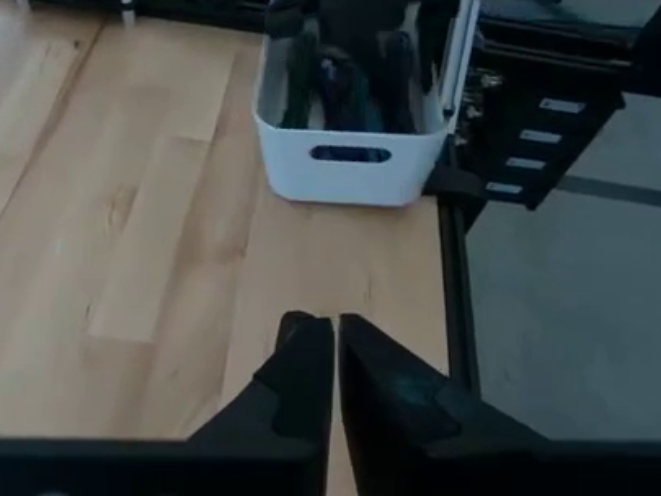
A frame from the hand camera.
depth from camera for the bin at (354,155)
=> 0.392 m.
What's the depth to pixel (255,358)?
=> 0.349 m.
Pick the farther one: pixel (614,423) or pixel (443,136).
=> Pixel (614,423).
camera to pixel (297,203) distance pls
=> 0.431 m.
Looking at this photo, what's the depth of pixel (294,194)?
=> 0.423 m.
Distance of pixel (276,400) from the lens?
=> 0.068 m.
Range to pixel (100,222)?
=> 0.389 m.
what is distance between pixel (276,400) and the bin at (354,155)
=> 0.336 m.
